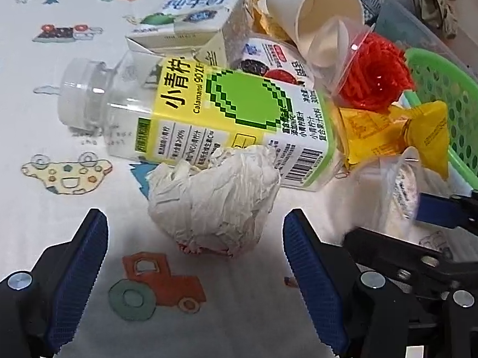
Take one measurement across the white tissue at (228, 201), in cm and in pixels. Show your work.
Physical size ≈ 5.5 cm
Opposite edges: (148, 207), (275, 198)
Apparent size = sqrt((275 - 148)^2 + (207 - 198)^2) = 127 px
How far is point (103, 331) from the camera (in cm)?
12.7
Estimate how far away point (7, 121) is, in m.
0.192
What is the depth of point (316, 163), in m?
0.177
